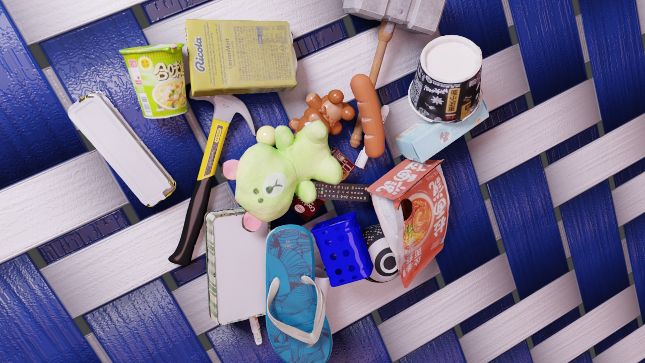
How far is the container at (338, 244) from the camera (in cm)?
87.6
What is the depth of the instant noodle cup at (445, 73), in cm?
84.2
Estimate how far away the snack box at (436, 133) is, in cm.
91.5
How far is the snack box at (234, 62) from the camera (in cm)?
78.4
